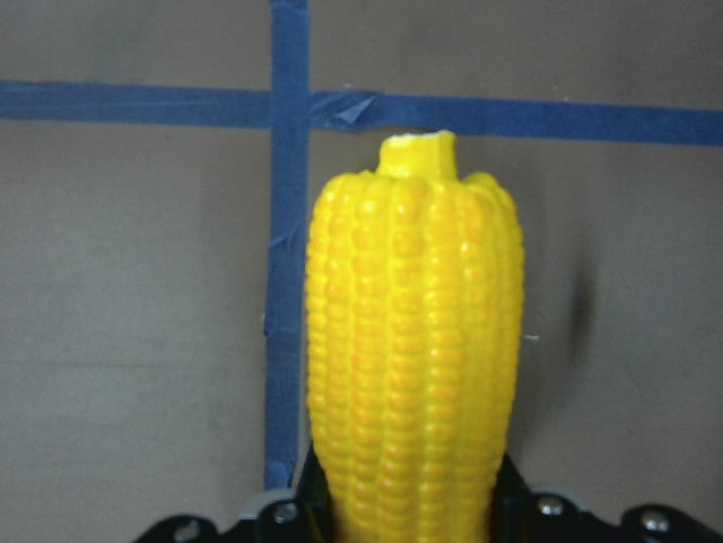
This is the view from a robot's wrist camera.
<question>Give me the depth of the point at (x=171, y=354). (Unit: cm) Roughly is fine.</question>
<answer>15 cm</answer>
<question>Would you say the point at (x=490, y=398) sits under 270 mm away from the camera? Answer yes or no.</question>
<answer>Yes</answer>
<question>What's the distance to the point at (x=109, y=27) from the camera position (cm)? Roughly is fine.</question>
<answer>14 cm</answer>
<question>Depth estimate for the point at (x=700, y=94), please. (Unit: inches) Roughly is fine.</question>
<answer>6 in</answer>
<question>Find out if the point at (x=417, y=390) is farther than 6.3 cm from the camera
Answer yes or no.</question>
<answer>Yes</answer>
